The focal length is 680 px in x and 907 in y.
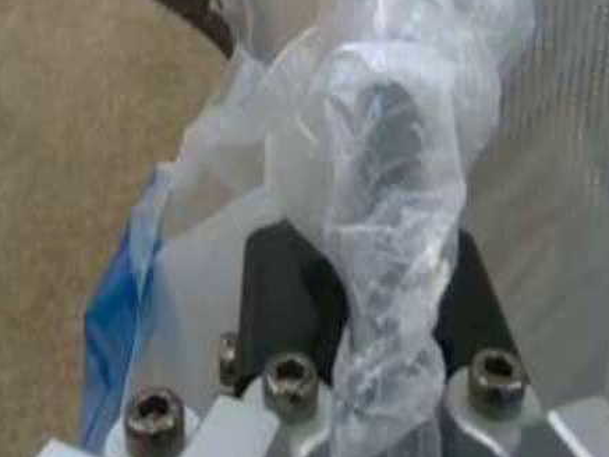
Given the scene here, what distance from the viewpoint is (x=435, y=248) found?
0.341 feet

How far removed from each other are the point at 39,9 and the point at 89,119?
80mm

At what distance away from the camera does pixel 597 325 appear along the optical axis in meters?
0.245

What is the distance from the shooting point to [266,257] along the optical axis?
0.392 feet

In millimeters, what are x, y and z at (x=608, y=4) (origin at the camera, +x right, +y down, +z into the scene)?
(86, -47, 193)

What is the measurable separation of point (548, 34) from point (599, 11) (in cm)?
1.4

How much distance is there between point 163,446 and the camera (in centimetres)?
9.4

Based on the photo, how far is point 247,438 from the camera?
8.5cm

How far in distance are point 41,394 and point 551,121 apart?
282 mm

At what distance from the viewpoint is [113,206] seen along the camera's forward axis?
41.8 centimetres

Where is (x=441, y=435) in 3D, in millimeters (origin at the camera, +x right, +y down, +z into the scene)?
(20, 22, 99)

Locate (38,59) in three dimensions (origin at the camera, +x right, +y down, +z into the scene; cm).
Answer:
(-17.5, -8.4, 45.2)

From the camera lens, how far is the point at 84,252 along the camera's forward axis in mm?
404

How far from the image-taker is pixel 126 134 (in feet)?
1.441

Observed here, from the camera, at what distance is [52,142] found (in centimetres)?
42.9
